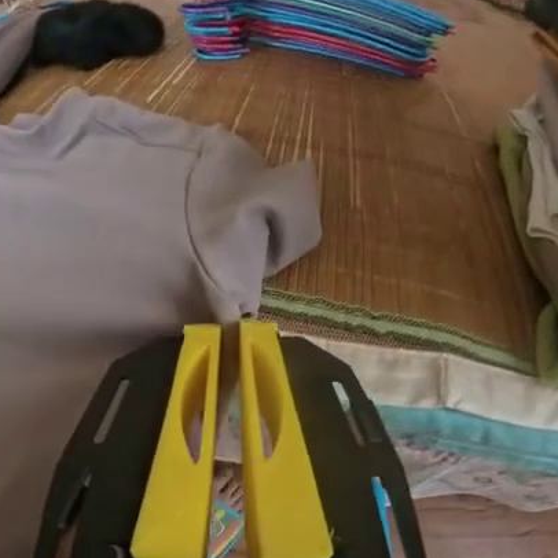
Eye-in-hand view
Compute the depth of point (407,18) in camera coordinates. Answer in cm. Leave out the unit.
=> 43.4
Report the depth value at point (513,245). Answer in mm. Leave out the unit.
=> 329
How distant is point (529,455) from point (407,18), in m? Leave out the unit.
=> 0.511
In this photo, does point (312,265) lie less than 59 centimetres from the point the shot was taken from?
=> Yes.
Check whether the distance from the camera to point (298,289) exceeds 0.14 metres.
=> Yes.
